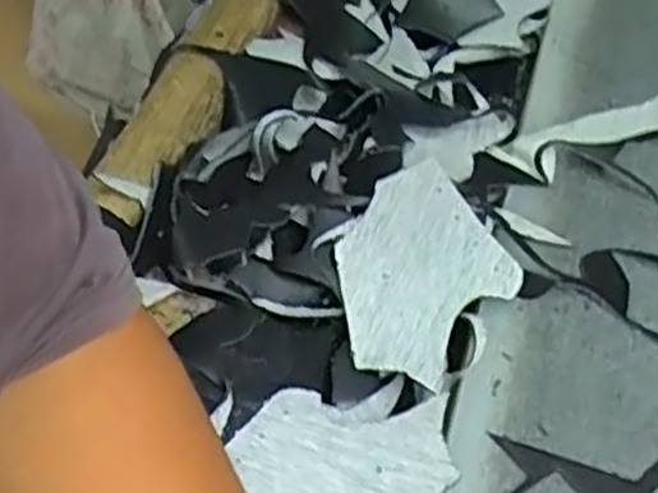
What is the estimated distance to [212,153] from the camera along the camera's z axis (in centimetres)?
52.2

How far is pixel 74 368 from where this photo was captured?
310mm

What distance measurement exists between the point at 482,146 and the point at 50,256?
1.068 feet

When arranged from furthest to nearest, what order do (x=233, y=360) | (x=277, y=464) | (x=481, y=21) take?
(x=481, y=21)
(x=233, y=360)
(x=277, y=464)

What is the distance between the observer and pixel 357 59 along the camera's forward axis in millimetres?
603

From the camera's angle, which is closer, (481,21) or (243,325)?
(243,325)

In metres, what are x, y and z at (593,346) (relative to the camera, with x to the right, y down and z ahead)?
(0.145, 0.055, 0.473)

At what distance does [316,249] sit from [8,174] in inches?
9.08

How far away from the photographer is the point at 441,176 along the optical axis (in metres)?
0.51

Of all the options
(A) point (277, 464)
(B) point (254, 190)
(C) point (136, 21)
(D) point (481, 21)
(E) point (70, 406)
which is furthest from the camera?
(C) point (136, 21)

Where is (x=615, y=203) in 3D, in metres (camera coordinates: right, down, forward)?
(0.181, -0.027, 0.542)

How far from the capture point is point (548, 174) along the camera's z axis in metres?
0.54

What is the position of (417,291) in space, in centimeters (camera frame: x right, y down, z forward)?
(4.9, 2.5, 48.0)

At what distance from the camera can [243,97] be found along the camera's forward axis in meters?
0.56

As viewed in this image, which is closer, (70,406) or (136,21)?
(70,406)

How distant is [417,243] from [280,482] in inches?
6.24

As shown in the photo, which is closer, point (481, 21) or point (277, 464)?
point (277, 464)

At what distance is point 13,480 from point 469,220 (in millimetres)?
290

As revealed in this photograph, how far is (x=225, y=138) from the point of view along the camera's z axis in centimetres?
52.1

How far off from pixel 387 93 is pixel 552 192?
12.8 centimetres

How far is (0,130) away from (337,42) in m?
0.38

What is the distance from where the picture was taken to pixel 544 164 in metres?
0.54

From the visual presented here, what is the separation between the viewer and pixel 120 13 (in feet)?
4.86
